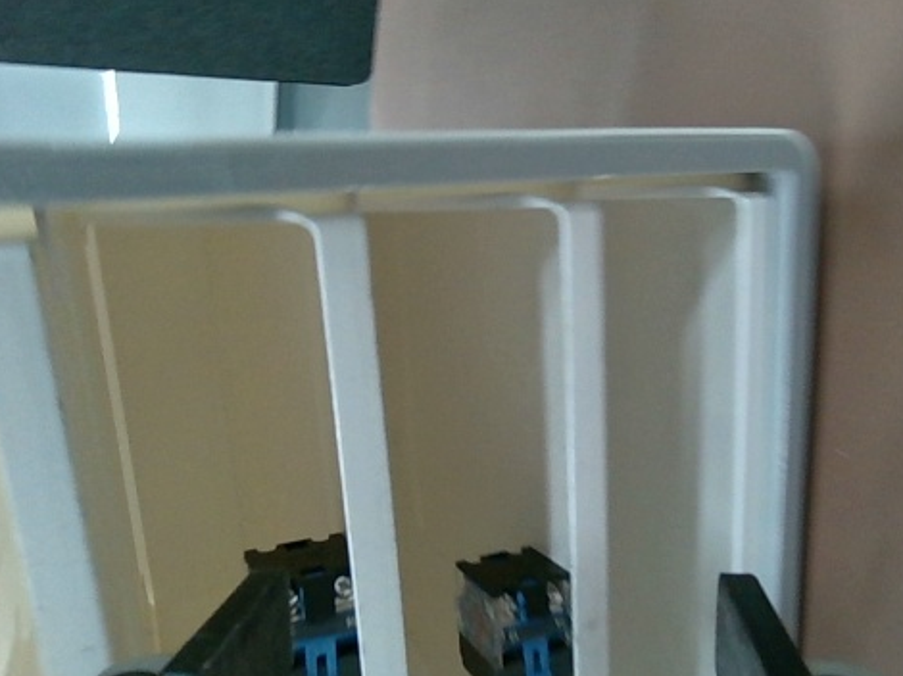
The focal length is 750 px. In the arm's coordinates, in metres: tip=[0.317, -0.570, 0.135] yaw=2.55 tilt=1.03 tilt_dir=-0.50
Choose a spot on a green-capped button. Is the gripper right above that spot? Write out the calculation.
Green-capped button: at (510, 636)
Spot straight below the gripper: (894, 485)
Offset right in the image: about -0.055 m
Offset up in the image: about -0.043 m
Image right, in the arm's axes = (cos(yaw), sin(yaw)) = (cos(2.55), sin(2.55)) = (-0.830, 0.558)
Image up, in the arm's axes = (-sin(yaw), cos(yaw)) = (-0.558, -0.830)
Move = offset right * image right + offset up * image up = -0.055 * (-0.830, 0.558) + (-0.043) * (-0.558, -0.830) = (0.070, 0.005) m
Target = tip + move = (0.317, -0.570) + (0.070, 0.005) = (0.387, -0.565) m
Length of the move = sqrt(0.070^2 + 0.005^2) = 0.070 m
Lined up (within 0.02 m)? 0.070 >= 0.02, so no
